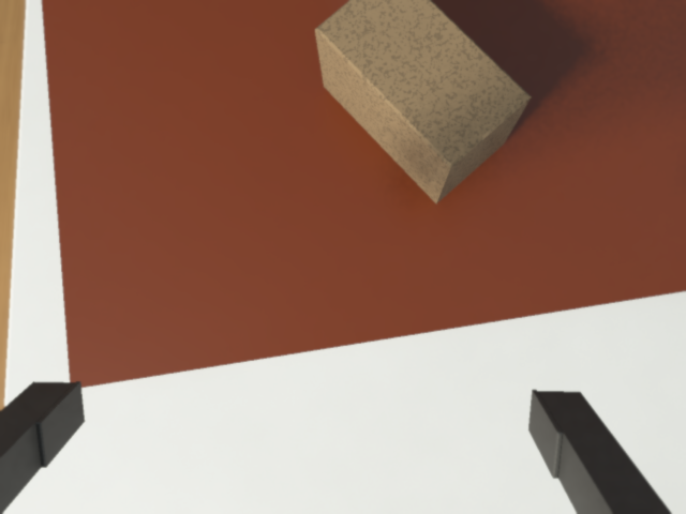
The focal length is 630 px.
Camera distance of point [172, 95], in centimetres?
~25 centimetres
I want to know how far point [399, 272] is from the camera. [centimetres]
~23 centimetres
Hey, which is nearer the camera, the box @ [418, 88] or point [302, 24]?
the box @ [418, 88]
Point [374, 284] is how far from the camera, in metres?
~0.23 metres
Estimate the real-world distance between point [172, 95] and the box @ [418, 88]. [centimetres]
~11 centimetres
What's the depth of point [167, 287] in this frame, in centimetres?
~24 centimetres
